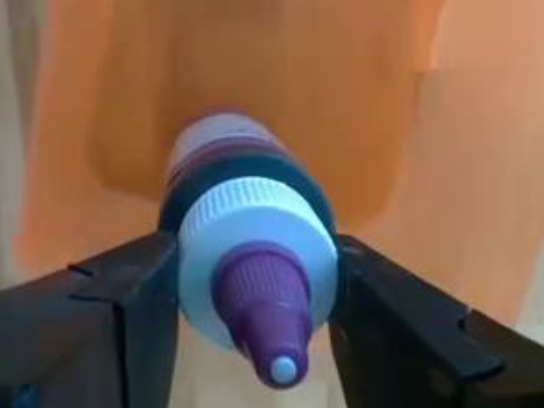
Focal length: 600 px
**Question:** The surface at (12, 184) or the surface at (210, 230): which one is nearer the camera?
**Answer:** surface at (210, 230)

**Question:** At which pixel can you see the purple-capped food coloring bottle, and how far away, in cm?
**Answer:** (234, 238), 9.5 centimetres

